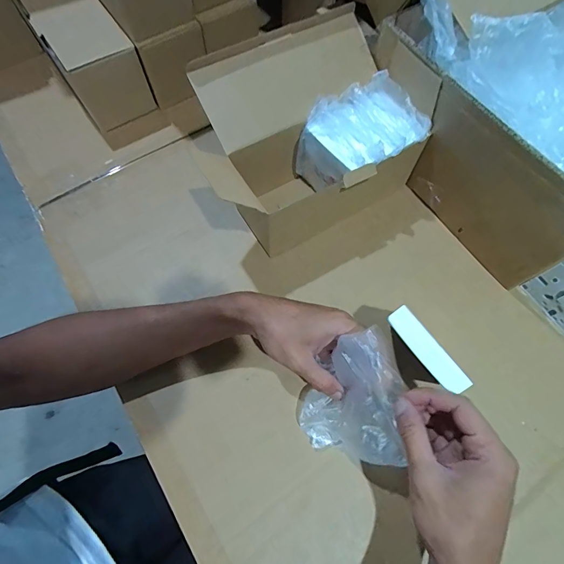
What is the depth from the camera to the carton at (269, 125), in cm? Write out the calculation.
Opposite edges: (251, 38), (346, 218)
Real size across the view ≈ 24.7 cm
Size in the image = √((346 - 251)² + (218 - 38)²) = 204 px
Focal length ≈ 340 px
Distance = focal length × real size / size in the image = 340 × 24.7 / 204 = 41.2 cm
